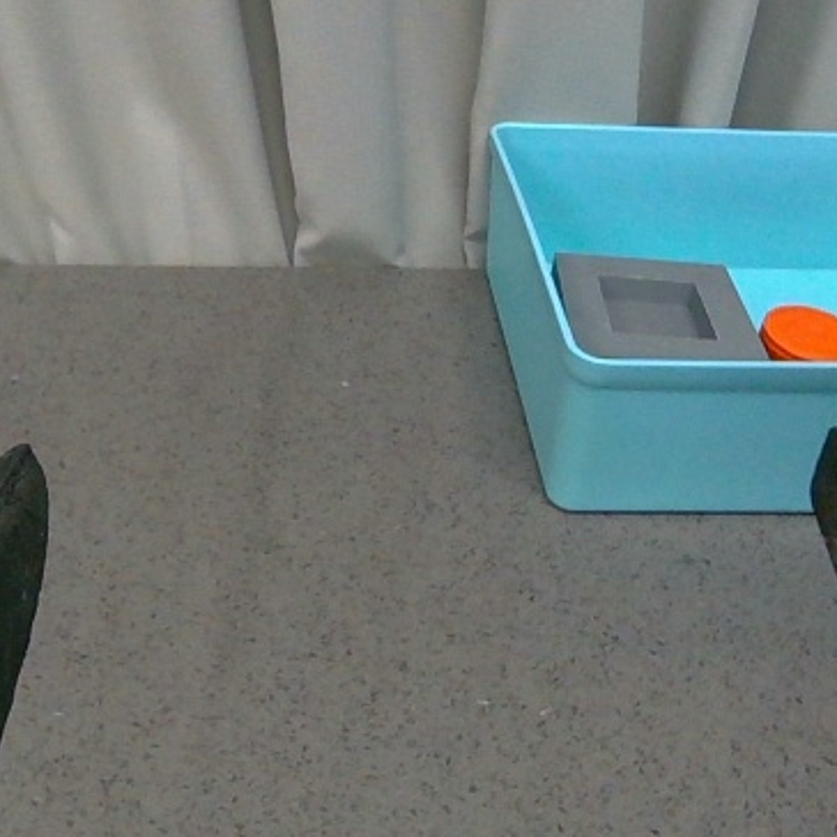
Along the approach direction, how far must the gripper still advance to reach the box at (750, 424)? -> 24.3 cm
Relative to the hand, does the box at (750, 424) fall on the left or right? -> right
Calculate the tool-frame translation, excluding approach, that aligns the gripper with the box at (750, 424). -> right: 17.5 cm and down: 18.3 cm
